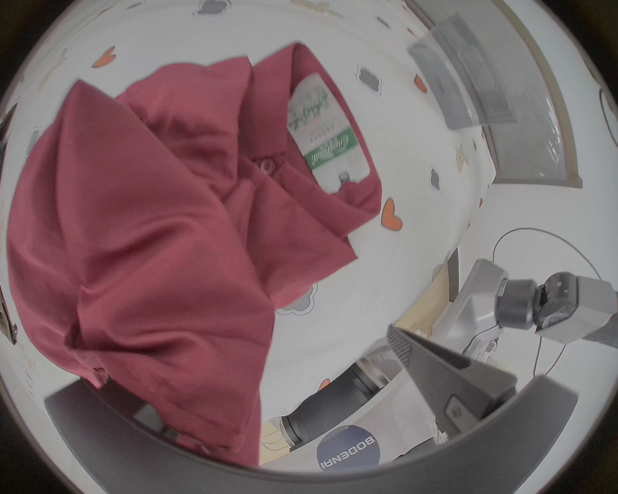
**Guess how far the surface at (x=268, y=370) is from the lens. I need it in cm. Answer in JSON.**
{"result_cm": 16.1}

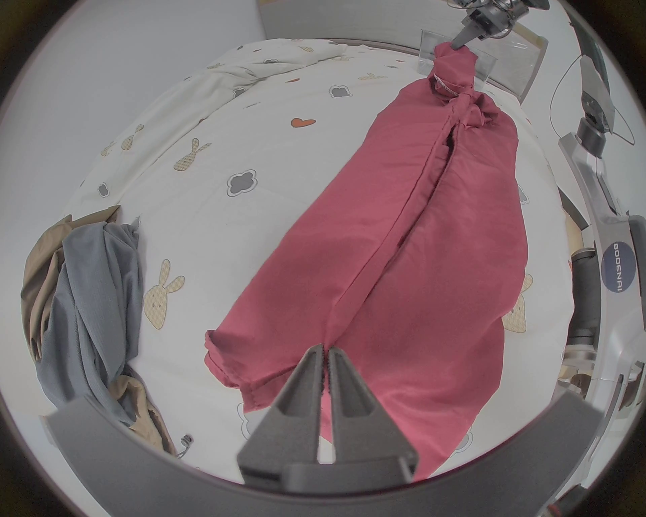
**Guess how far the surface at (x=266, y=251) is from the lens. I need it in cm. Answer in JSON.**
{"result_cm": 17.0}

